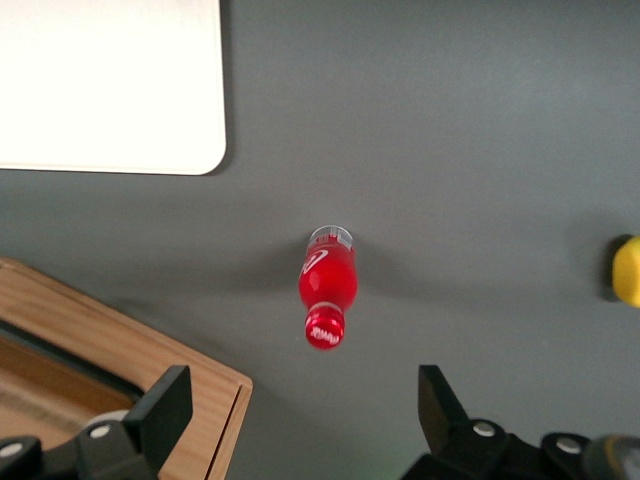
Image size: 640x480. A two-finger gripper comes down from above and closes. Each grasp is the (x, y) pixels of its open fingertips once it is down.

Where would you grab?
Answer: [[293, 311], [357, 314]]

